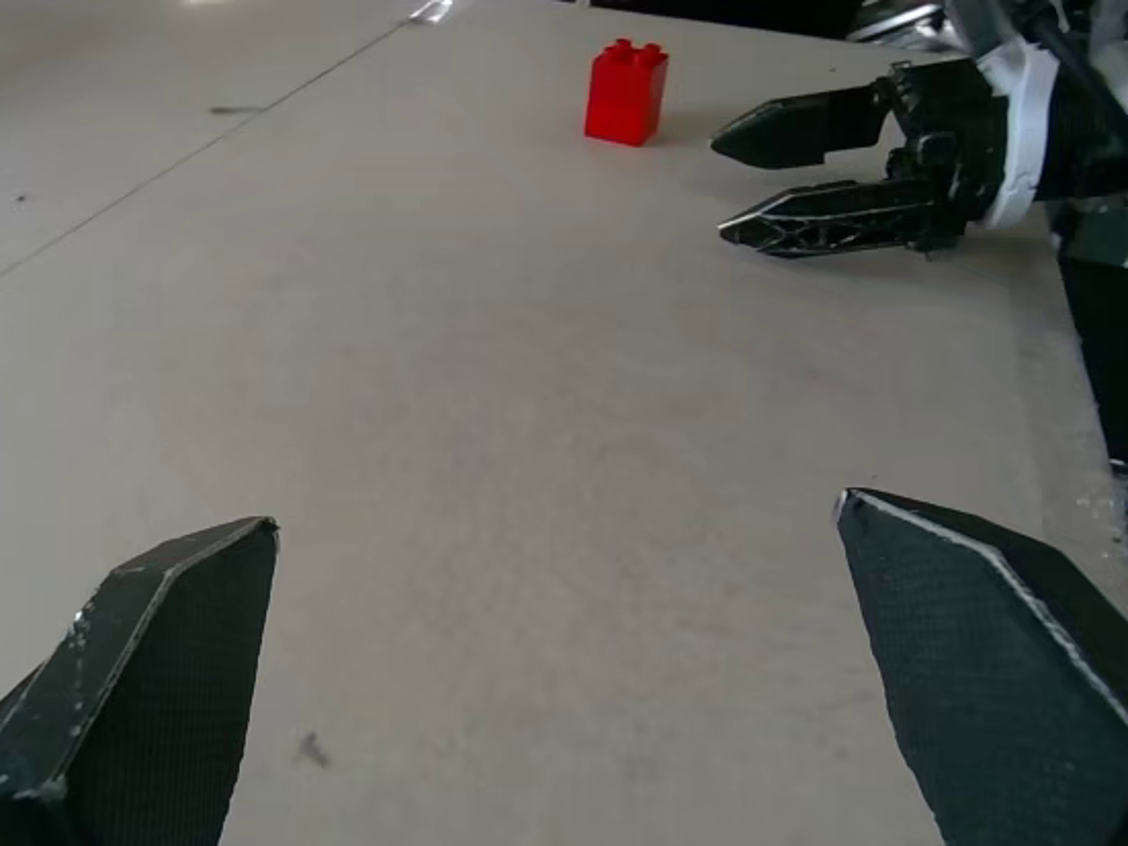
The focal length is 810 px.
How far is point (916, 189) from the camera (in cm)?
31.1
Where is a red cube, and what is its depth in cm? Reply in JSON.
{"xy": [629, 72], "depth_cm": 39.4}
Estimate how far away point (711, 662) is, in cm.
19.5
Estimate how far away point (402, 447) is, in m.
0.251
